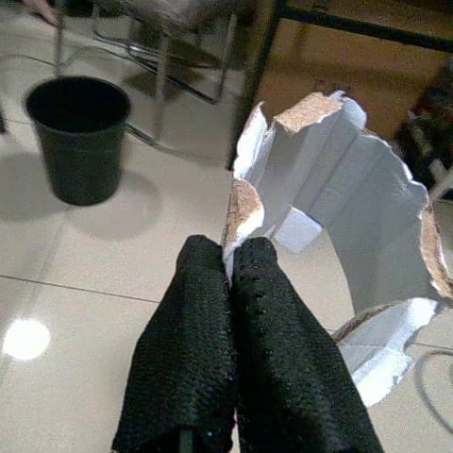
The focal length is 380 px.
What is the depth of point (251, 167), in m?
0.11
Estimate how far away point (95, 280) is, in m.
0.88
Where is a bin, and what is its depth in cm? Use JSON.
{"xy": [80, 138], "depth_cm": 82.3}
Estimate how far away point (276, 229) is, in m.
0.17
